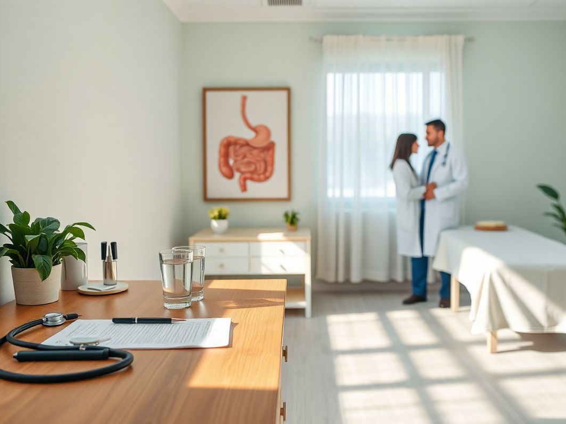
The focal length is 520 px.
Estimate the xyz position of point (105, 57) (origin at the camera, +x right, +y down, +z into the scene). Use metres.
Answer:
(-0.89, -0.77, 2.63)

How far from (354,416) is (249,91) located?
2.93 meters

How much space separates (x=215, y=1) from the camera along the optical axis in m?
4.15

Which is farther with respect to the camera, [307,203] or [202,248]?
[307,203]

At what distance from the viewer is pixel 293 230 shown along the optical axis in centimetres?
424

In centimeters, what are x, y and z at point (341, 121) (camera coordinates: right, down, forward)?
(50, -76, 440)

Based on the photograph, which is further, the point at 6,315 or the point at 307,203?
the point at 307,203

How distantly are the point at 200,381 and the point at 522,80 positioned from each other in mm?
4423

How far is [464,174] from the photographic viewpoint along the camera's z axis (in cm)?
400

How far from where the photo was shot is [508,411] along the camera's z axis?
91.1 inches

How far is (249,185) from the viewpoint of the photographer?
14.8 ft

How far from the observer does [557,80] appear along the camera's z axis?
4.47 meters

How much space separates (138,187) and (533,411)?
2.41 m

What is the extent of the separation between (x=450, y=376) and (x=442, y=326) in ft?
2.95

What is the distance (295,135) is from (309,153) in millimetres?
198

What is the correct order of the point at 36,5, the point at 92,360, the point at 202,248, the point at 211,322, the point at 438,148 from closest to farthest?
the point at 92,360 < the point at 211,322 < the point at 202,248 < the point at 36,5 < the point at 438,148

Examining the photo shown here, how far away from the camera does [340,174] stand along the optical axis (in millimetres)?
4420

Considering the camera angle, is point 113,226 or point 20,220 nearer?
point 20,220

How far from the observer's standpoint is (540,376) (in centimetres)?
269

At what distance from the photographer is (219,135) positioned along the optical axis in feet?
14.7

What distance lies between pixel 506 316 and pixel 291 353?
4.08 feet

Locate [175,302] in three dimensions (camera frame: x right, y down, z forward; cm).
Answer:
(-29, 24, 142)

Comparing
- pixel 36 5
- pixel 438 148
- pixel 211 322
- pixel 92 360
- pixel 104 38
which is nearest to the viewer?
pixel 92 360
